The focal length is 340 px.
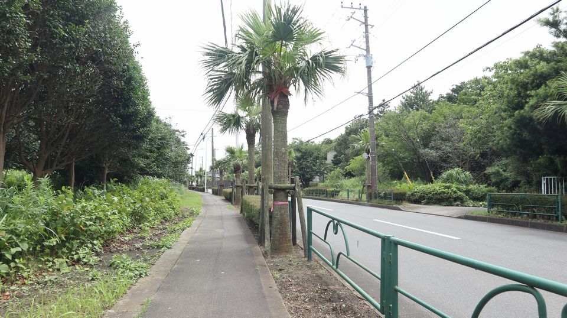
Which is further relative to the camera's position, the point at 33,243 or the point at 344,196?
the point at 344,196

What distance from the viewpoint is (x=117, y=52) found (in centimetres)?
884

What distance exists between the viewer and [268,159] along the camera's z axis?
11492mm

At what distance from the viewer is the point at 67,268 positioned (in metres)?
5.03

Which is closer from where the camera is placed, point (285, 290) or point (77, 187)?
point (285, 290)

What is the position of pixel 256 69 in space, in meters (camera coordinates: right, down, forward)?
(-0.53, -1.77, 6.75)

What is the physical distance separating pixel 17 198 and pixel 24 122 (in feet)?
19.0

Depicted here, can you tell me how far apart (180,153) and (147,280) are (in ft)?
85.7

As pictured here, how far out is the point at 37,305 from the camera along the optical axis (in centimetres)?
355

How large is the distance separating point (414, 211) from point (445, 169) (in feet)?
41.0

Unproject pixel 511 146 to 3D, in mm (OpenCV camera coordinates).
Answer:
(9402, -500, 14055)

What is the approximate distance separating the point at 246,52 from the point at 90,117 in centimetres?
657

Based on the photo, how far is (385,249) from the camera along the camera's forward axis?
9.81 ft

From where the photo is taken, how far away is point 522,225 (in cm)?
1132

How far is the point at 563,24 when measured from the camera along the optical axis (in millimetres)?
12836

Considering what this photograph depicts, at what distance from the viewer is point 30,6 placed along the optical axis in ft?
19.5

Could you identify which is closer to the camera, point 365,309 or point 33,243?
point 365,309

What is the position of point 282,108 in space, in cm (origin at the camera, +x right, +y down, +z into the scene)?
(-3, -101, 680)

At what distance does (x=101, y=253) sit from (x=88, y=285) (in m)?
2.21

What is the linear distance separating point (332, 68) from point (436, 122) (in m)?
25.5

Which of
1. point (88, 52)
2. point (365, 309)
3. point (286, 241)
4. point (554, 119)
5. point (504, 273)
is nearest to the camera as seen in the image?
point (504, 273)

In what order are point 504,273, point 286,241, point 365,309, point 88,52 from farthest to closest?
point 88,52
point 286,241
point 365,309
point 504,273

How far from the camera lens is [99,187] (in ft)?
44.7
